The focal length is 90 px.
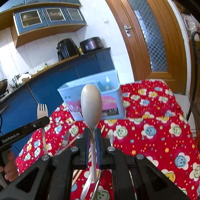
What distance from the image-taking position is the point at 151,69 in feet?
3.795

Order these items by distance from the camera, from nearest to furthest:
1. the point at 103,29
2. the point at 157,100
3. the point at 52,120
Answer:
the point at 157,100 < the point at 52,120 < the point at 103,29

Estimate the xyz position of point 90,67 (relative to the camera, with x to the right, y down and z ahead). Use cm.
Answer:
(-10.2, -37.8, 104.1)

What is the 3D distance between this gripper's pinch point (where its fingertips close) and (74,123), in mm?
204

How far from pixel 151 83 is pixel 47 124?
43.7cm

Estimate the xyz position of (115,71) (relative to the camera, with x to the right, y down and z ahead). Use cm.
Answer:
(4.4, -8.0, 25.6)

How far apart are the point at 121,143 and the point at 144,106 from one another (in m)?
0.163

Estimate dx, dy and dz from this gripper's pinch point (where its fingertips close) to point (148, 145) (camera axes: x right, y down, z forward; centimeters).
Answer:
(11.7, 5.0, 4.2)

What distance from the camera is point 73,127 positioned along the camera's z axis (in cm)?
29.0

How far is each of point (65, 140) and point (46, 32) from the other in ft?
4.232

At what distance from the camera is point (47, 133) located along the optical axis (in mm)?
312

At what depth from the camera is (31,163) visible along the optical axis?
0.193 meters

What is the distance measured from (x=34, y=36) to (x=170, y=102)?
54.83 inches

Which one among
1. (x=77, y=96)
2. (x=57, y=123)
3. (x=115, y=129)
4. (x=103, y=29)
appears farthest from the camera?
(x=103, y=29)

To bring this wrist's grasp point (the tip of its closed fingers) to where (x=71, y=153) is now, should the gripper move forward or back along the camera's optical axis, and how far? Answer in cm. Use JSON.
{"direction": "back", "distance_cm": 6.0}

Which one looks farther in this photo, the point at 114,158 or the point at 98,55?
the point at 98,55

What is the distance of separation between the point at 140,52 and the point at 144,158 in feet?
4.472

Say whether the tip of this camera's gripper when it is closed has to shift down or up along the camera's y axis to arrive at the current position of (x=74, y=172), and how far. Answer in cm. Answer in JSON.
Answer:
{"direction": "down", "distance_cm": 11.3}

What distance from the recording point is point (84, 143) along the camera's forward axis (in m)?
0.081

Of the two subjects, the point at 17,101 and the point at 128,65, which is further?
the point at 128,65

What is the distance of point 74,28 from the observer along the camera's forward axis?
1170 mm

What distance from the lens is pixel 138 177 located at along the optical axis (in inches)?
1.74

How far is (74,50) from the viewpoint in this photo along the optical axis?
1.018 metres

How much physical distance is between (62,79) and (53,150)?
0.658 metres

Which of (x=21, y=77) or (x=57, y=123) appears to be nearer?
(x=57, y=123)

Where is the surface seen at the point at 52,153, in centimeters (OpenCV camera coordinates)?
(-14.1, 15.9, 22.5)

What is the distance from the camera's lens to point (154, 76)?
1178mm
